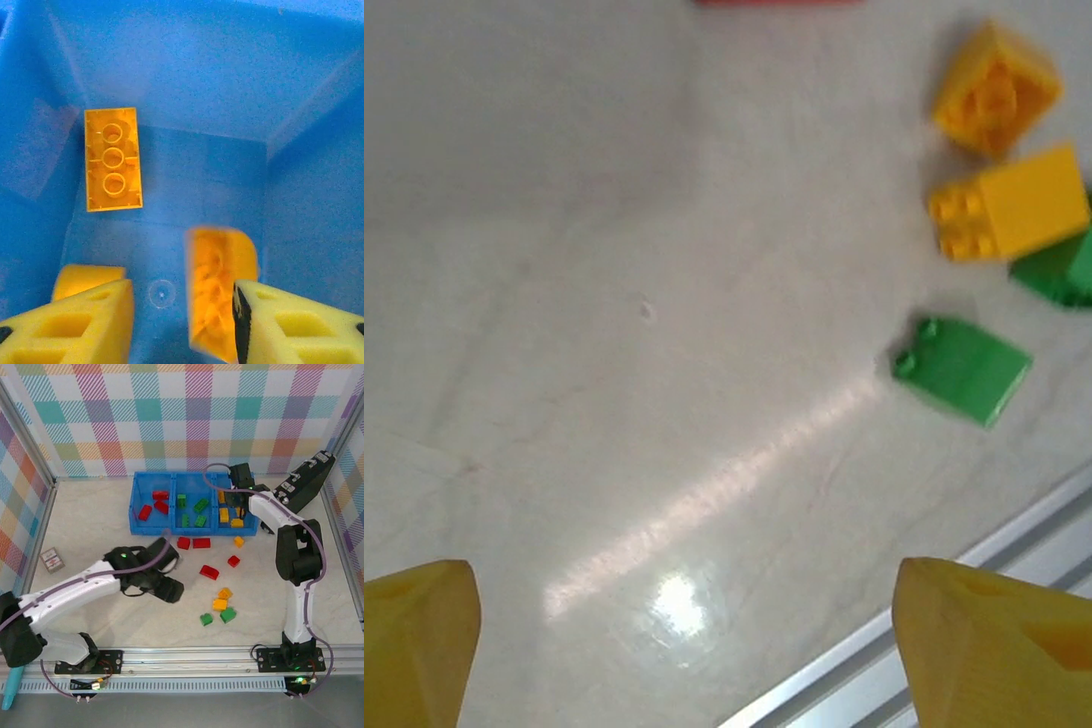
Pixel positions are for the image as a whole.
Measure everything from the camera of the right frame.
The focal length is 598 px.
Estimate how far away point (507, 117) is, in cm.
21.1
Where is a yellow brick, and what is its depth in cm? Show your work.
Location: (1008, 202)
Edges: (995, 165), (1023, 257)
Span in the image = √((1023 - 995)² + (257 - 165)²) = 96 px
Real span ≈ 3.4 cm
Depth = focal length · real span / span in the image = 598 · 3.4 / 96 = 21.2 cm
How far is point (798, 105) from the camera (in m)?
0.226
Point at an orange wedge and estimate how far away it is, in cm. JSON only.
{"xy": [992, 87], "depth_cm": 21.5}
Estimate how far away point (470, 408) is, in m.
0.221
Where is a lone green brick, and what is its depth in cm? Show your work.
Location: (961, 367)
Edges: (912, 338), (1010, 393)
Span in the image = √((1010 - 912)² + (393 - 338)²) = 112 px
Real span ≈ 4.1 cm
Depth = focal length · real span / span in the image = 598 · 4.1 / 112 = 21.9 cm
